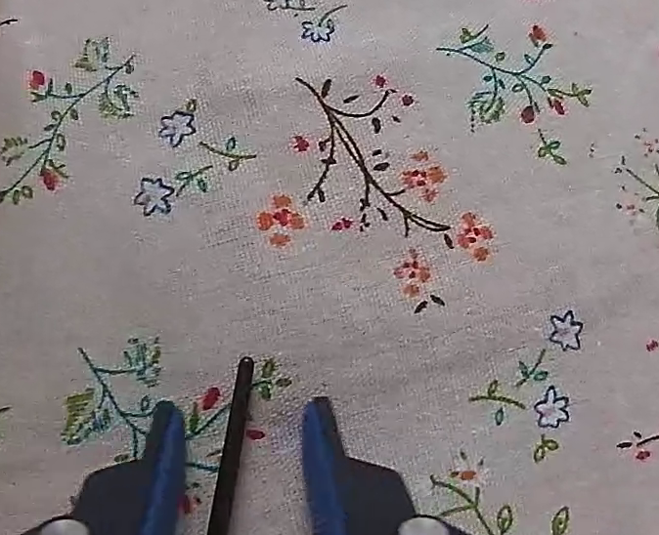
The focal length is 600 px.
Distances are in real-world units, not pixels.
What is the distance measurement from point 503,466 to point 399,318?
0.042 meters

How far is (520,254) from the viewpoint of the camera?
0.141m

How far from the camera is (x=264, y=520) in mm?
121

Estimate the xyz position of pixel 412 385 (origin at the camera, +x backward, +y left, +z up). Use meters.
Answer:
(-0.131, -0.019, -0.026)

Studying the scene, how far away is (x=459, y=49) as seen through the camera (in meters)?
0.154

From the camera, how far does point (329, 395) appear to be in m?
0.129

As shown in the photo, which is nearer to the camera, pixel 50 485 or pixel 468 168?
pixel 50 485

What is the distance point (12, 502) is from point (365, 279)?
0.317ft

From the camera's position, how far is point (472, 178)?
0.476 ft

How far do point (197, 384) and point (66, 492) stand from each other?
3.9 cm

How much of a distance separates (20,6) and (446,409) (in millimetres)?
161

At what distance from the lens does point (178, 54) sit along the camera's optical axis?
0.484ft

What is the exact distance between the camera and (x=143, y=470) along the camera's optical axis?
0.308 ft

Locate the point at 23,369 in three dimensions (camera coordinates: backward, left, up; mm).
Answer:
(-125, 70, -24)

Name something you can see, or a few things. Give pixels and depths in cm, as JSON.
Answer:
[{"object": "black chopstick", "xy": [217, 528], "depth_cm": 11.7}, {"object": "floral tablecloth", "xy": [354, 20], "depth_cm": 15.4}]

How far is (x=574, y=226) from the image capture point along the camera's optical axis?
0.473 ft

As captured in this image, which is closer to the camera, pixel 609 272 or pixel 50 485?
pixel 50 485
